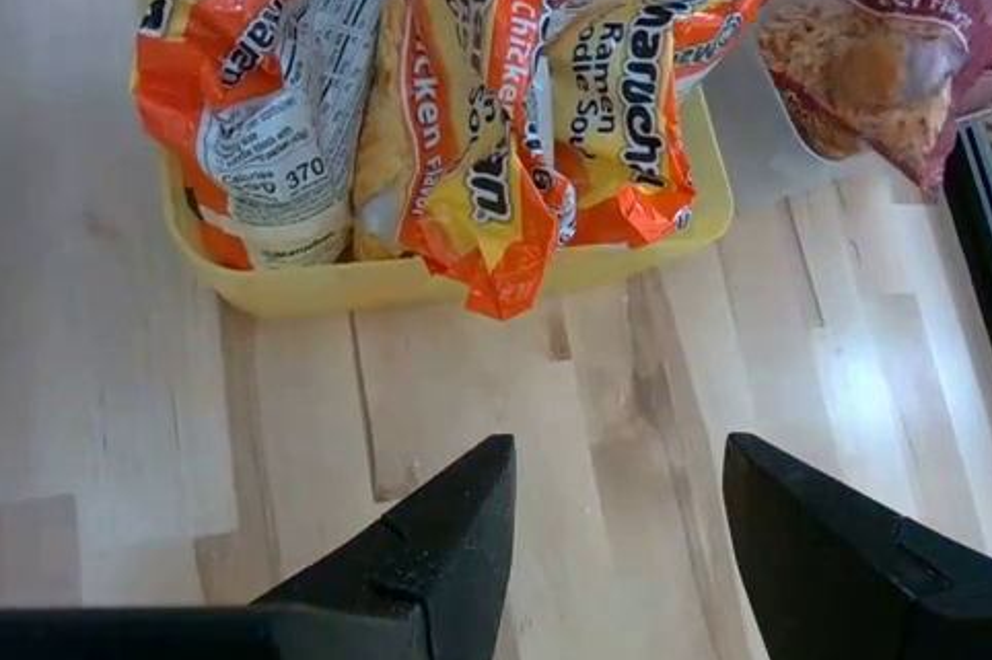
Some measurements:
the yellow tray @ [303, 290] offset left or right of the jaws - Left: 9.2 centimeters.
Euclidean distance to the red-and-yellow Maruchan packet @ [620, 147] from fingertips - 14.3 centimeters.
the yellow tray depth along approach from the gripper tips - 9.9 centimeters.
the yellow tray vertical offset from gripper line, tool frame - Up: 0.5 centimeters.
